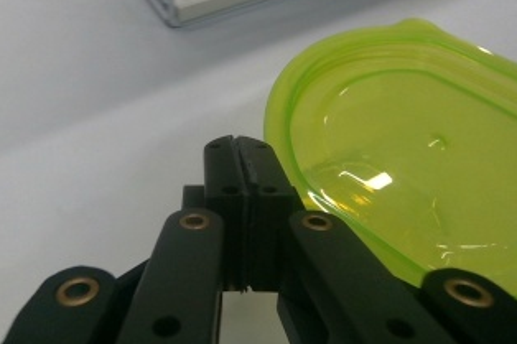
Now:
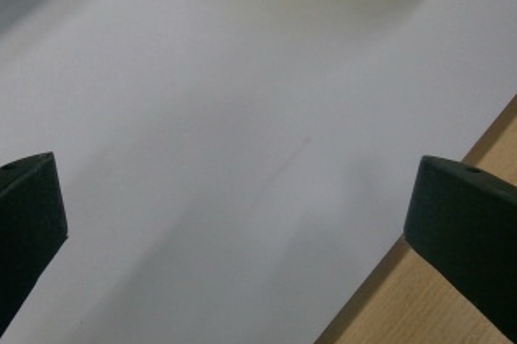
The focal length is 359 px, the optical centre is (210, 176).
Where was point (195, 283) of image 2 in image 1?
hidden
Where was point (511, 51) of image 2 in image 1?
out of view
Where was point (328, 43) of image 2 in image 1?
out of view
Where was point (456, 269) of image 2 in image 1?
on the gripper
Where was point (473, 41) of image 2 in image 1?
out of view
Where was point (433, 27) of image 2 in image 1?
out of view
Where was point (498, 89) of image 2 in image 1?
out of view
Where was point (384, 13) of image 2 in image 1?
out of view
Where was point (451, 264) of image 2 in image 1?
on the gripper
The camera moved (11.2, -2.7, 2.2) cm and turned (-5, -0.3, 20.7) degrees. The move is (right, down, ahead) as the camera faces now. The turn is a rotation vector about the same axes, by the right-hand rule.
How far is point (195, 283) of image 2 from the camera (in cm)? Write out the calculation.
Match in image 1: hidden, so can't triangulate
Estimated depth ≈ 12.0 cm
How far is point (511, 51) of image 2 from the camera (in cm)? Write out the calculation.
Match in image 1: out of view, so can't triangulate
Estimated depth ≈ 13.8 cm
